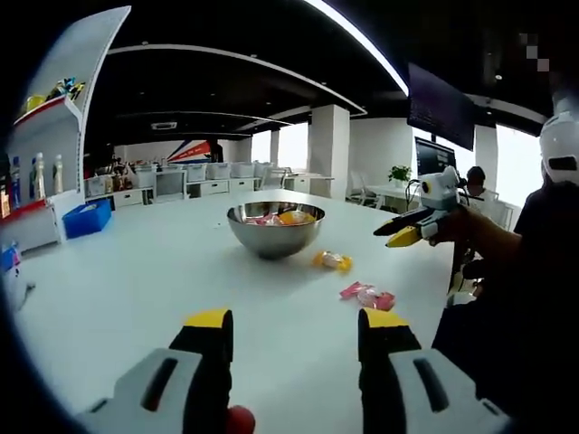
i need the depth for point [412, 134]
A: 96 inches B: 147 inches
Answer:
B
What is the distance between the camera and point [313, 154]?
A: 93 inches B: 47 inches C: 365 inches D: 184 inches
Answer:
D
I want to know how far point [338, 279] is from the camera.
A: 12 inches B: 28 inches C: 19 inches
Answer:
A
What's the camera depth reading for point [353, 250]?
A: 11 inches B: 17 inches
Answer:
B
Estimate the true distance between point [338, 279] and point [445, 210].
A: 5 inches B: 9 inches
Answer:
B
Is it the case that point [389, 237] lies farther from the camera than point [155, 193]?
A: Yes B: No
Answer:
B
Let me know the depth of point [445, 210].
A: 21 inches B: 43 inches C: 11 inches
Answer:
C
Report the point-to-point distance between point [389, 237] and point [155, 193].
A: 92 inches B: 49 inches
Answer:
A
